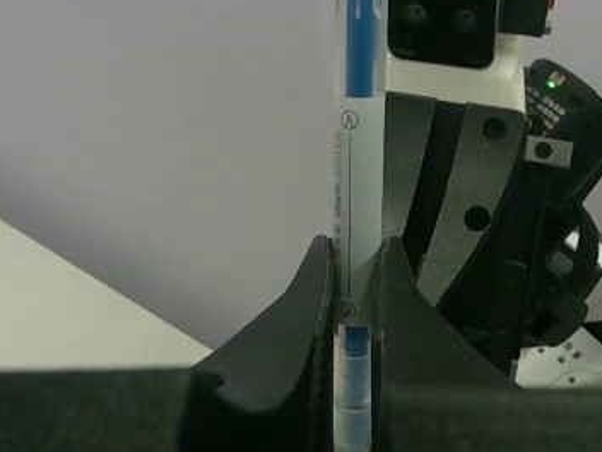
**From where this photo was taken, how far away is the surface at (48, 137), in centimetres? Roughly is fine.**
80 cm

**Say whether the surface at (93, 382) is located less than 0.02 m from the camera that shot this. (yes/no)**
no

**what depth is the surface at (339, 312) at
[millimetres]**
133 mm

